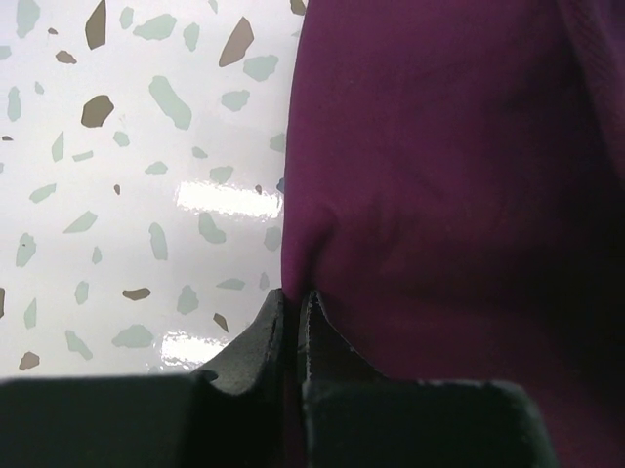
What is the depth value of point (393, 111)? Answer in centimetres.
Maybe 18.4 centimetres.
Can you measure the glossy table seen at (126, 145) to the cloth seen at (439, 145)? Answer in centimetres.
I get 15.7 centimetres.
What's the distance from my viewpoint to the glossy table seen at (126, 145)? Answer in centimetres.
I'd estimate 19.2 centimetres.
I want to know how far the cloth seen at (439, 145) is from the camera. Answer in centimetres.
18.3 centimetres or so.
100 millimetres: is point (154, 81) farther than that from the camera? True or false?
True
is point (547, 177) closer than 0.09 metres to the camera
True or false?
False
